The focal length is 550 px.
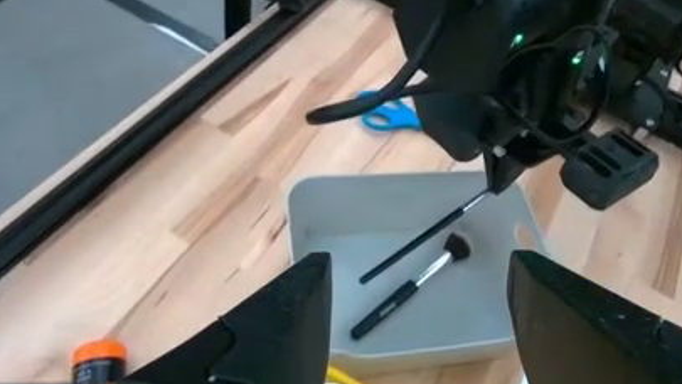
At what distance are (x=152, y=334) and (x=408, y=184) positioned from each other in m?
0.229

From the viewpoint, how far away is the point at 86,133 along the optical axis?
164.2 cm

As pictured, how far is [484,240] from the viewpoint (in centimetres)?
49.2

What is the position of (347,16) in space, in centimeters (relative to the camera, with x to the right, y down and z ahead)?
(0.9, -22.3, 68.8)

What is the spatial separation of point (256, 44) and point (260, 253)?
10.38 inches

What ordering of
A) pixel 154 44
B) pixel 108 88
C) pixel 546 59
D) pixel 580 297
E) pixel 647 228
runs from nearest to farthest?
pixel 580 297 < pixel 546 59 < pixel 647 228 < pixel 108 88 < pixel 154 44

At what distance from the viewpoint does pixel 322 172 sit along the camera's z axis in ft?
1.746

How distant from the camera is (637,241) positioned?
52.8cm

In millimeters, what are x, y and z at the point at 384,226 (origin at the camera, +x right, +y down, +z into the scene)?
(40, 31, 490)

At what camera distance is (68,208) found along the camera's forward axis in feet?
1.540

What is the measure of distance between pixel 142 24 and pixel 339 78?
159.9 cm

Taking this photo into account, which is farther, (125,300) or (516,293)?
(125,300)

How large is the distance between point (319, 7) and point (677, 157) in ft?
1.545

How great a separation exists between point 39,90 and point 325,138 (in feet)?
4.925

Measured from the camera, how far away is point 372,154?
556mm

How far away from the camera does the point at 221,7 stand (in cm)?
208.7

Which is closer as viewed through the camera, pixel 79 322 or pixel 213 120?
pixel 79 322

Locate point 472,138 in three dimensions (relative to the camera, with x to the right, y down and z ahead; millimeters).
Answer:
(74, -30, 304)

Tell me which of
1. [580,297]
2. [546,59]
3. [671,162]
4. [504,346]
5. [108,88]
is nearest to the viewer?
[580,297]

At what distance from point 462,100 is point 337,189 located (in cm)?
16.3

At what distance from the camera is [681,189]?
1.900ft

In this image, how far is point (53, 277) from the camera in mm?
440
